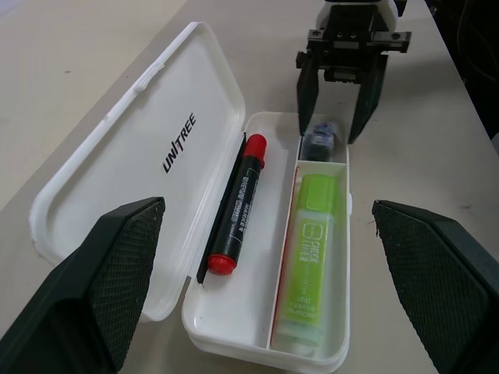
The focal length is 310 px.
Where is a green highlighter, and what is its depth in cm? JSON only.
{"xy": [299, 326], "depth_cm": 15.0}
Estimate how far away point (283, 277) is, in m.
0.17
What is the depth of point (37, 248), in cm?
10.3
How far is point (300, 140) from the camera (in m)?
0.25
